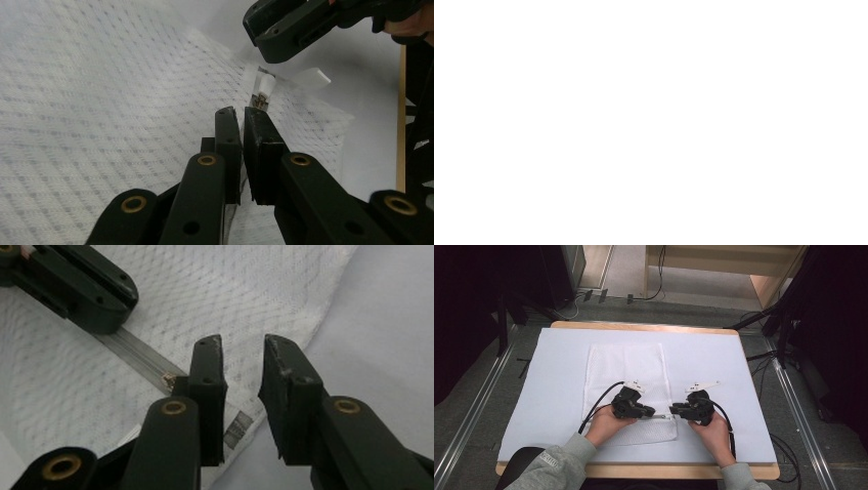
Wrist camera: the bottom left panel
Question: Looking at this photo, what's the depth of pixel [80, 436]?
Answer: 15 centimetres.

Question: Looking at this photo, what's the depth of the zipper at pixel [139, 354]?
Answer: 15 centimetres.

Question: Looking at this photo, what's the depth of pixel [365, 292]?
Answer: 13 centimetres.

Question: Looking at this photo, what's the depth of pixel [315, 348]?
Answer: 13 centimetres.

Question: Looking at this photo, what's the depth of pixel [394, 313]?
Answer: 13 centimetres.

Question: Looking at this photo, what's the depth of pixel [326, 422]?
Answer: 7 centimetres.

